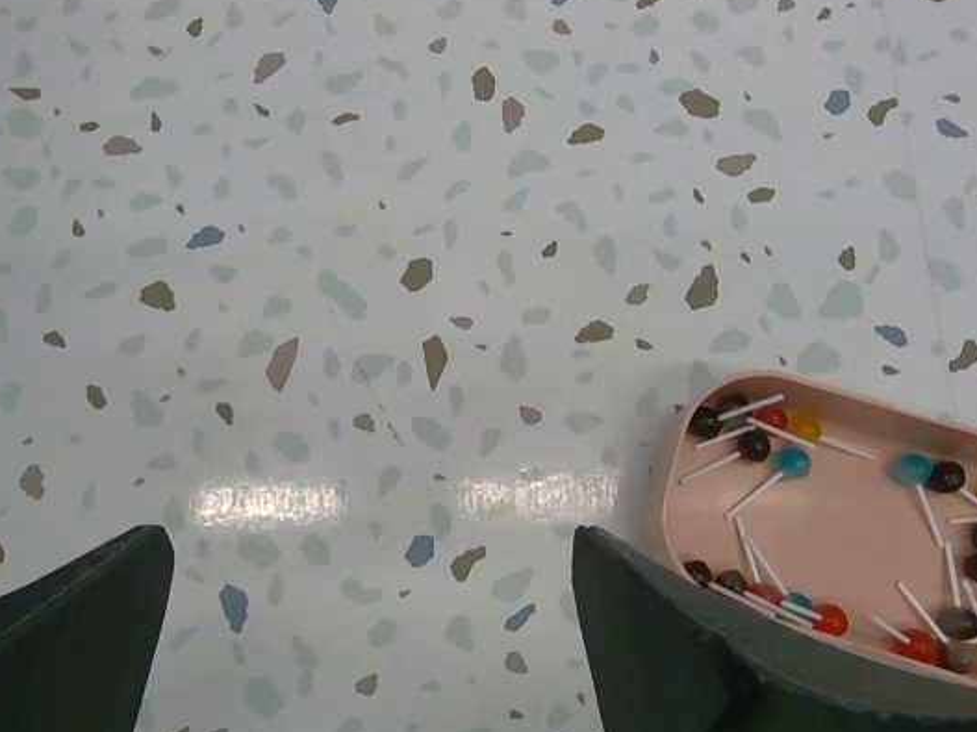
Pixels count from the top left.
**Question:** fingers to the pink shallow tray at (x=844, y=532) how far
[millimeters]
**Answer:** The pink shallow tray at (x=844, y=532) is 270mm away.

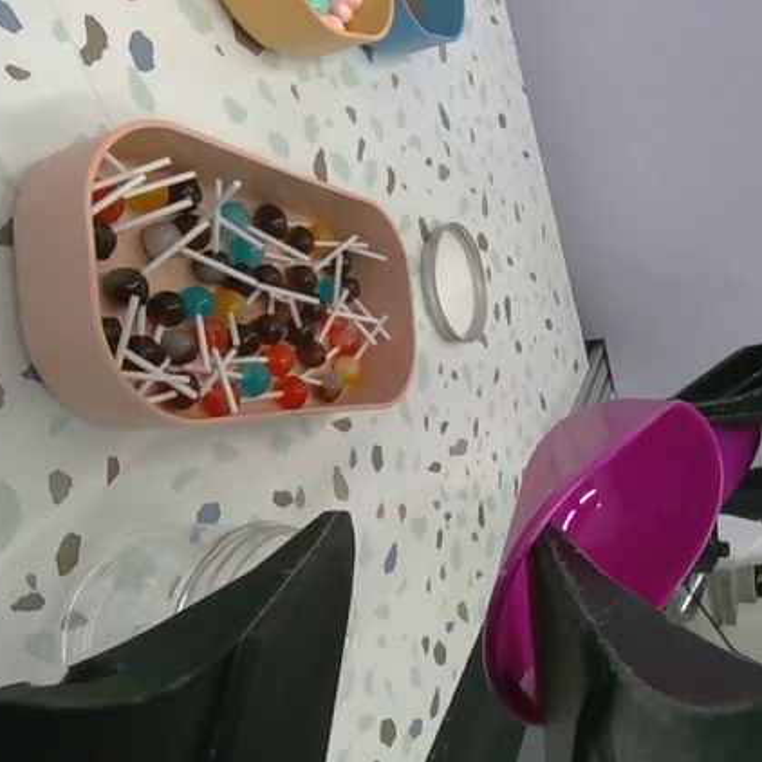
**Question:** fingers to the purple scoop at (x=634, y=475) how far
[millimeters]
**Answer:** The purple scoop at (x=634, y=475) is 71mm away.

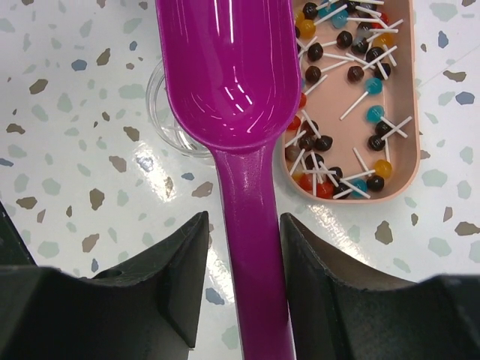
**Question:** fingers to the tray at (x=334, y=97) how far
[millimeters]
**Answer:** The tray at (x=334, y=97) is 166mm away.

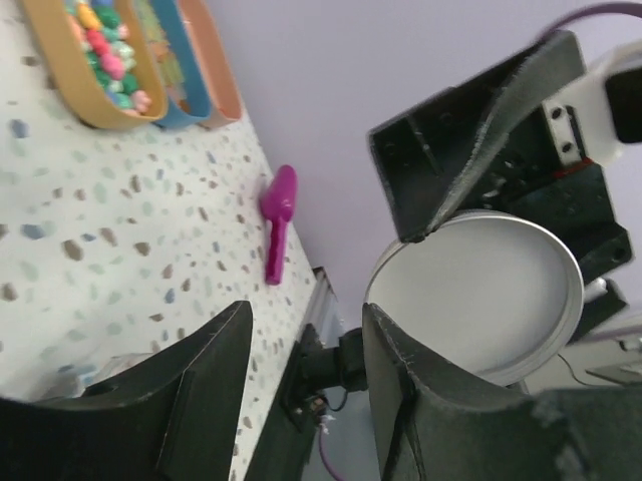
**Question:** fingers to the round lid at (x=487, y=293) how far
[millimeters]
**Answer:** The round lid at (x=487, y=293) is 79mm away.

